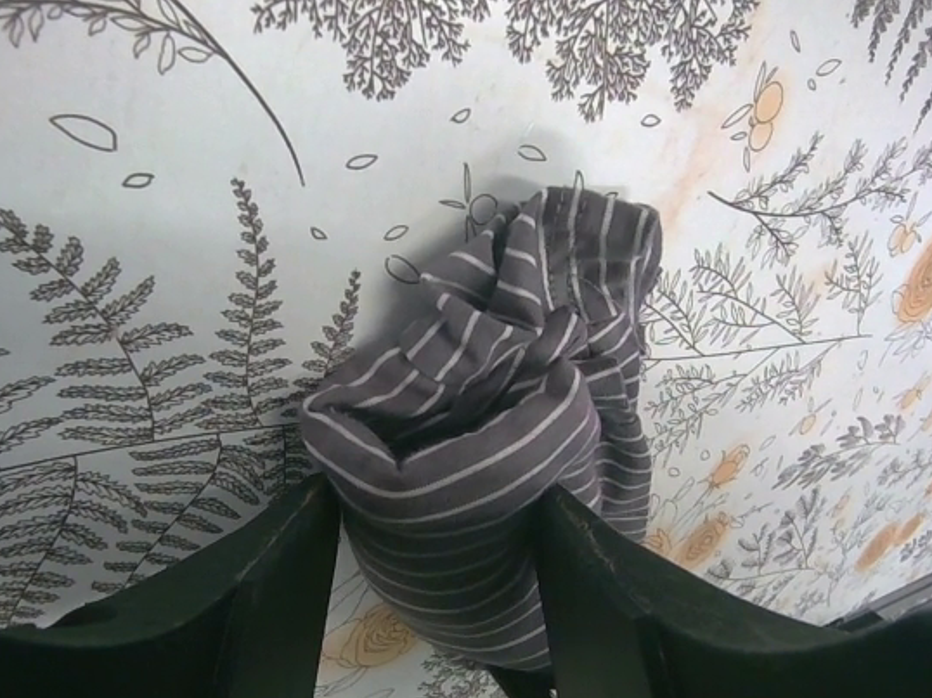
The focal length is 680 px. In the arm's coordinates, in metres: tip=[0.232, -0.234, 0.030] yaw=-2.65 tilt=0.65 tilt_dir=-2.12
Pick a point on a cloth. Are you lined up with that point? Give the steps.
Cloth: at (499, 397)
Where the gripper would land if lowered straight down: (432, 493)
Offset right in the picture ≈ 0.012 m
Offset up in the picture ≈ 0.024 m
Picture right, in the arm's axes = (cos(yaw), sin(yaw)) = (cos(-2.65), sin(-2.65)) = (-0.882, -0.472)
Picture up, in the arm's axes = (-sin(yaw), cos(yaw)) = (0.472, -0.882)
Move = offset right × picture right + offset up × picture up = 0.012 × (-0.882, -0.472) + 0.024 × (0.472, -0.882) = (0.001, -0.027) m
Goal = tip + move = (0.232, -0.234) + (0.001, -0.027) = (0.233, -0.261) m
Distance to move = √(0.001² + (-0.027)²) = 0.027 m
Lined up (within 0.02 m)? 0.027 ≥ 0.02, so no
